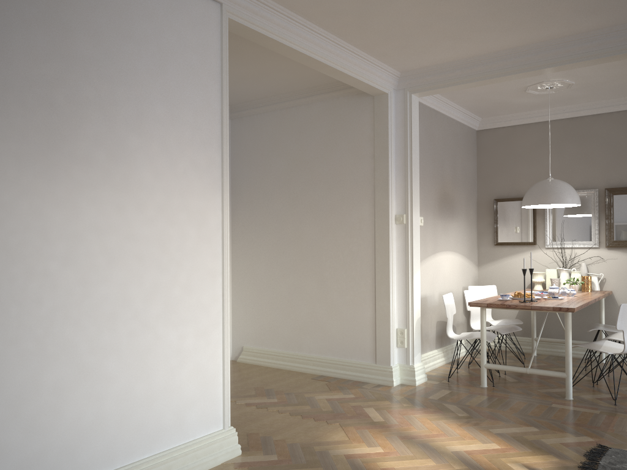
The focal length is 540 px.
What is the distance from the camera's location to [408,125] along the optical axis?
4.90 metres

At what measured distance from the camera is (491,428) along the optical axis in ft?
12.0

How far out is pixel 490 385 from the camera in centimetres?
482

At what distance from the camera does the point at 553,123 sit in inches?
243

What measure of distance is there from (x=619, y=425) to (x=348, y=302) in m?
2.36

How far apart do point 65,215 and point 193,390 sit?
1.19m

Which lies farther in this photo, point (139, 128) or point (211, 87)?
point (211, 87)

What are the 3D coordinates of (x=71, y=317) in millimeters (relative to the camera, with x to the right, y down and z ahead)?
(-1083, 333, 2429)

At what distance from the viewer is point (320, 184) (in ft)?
17.4

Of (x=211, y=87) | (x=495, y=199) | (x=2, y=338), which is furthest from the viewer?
(x=495, y=199)

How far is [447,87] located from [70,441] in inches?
153

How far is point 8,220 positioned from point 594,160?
5.74 metres

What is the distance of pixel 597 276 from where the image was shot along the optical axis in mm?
5811

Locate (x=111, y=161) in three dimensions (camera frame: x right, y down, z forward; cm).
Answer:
(-97, -39, 260)

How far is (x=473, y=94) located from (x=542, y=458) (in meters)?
3.67

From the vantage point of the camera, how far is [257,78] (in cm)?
497

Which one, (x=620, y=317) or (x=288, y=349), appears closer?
(x=620, y=317)

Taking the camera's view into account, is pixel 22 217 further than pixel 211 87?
No

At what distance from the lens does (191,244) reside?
9.84 ft

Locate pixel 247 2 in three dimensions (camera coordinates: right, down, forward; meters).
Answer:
(-0.40, -1.47, 3.32)

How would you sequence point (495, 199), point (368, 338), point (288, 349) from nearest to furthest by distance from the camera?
1. point (368, 338)
2. point (288, 349)
3. point (495, 199)

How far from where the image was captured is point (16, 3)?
7.39 feet

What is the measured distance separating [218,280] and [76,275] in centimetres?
88
